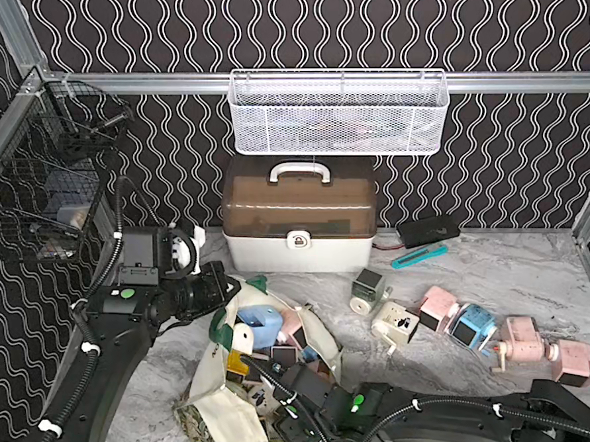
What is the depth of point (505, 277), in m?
1.146
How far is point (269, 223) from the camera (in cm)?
109.8
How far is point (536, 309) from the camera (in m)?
1.083
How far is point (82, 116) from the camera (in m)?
1.019
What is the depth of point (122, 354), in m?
0.527
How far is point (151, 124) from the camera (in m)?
1.051
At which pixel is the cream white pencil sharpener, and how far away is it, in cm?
(393, 323), 100.3 cm
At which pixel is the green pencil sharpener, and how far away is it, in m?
(367, 287), 1.015 m
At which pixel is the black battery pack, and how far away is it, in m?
(421, 232), 1.201 m
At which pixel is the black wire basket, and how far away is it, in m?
(35, 195), 0.953 m
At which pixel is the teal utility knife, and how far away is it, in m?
(413, 257), 1.166 m
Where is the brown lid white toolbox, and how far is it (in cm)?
(295, 214), 109.2 cm
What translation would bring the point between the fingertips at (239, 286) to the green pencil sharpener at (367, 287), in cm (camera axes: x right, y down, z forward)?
23.3, 0.4, 18.8
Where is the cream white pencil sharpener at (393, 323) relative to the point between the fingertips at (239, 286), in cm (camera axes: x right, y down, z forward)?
28.3, 7.8, 17.6
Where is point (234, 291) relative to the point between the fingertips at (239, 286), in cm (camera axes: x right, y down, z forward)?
-0.4, 0.8, -2.6
